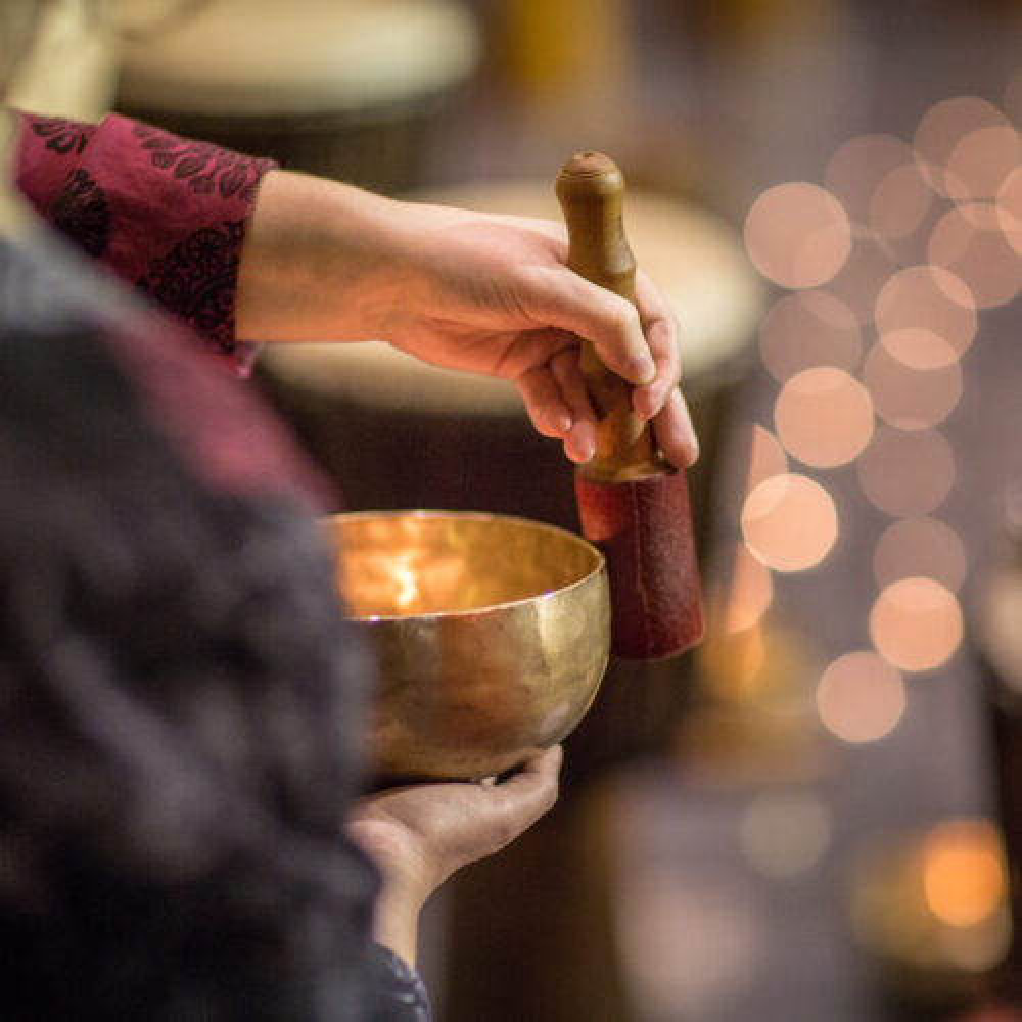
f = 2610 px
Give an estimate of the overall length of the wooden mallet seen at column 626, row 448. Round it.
Somewhere around 20 cm.
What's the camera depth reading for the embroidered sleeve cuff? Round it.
Depth: 103 cm.
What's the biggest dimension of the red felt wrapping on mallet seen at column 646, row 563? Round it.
Around 7 cm long.
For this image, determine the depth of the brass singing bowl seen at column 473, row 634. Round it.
That's 94 cm.
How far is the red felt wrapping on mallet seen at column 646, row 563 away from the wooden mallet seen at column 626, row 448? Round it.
Somewhere around 5 cm.
